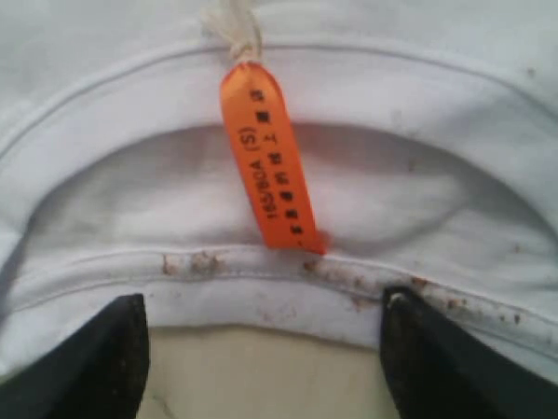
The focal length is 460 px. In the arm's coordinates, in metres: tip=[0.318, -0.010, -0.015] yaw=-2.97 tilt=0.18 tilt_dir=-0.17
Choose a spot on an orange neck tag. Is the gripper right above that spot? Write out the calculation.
Orange neck tag: at (269, 159)
Going straight down, the gripper lands at: (268, 311)
Error right in the picture ~ 0.002 m
Error up in the picture ~ 0.045 m
Picture right, in the arm's axes = (cos(yaw), sin(yaw)) = (cos(-2.97), sin(-2.97)) = (-0.985, -0.171)
Picture up, in the arm's axes = (-sin(yaw), cos(yaw)) = (0.171, -0.985)
Move = error right * picture right + error up * picture up = 0.002 * (-0.985, -0.171) + 0.045 * (0.171, -0.985) = (0.006, -0.045) m
Target = tip + move = (0.318, -0.010) + (0.006, -0.045) = (0.324, -0.055) m
Length of the move = sqrt(0.006**2 + (-0.045)**2) = 0.045 m
Lined up (within 0.02 m)? 0.045 >= 0.02, so no
